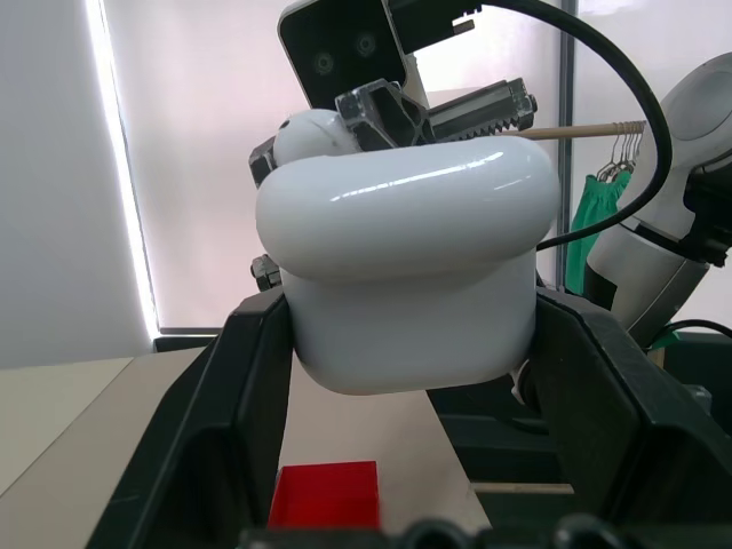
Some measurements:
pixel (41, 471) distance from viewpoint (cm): 42.1
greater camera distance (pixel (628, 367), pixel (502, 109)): pixel (502, 109)
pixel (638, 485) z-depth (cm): 6.3
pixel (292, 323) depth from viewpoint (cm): 9.4
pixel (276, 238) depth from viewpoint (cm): 7.6
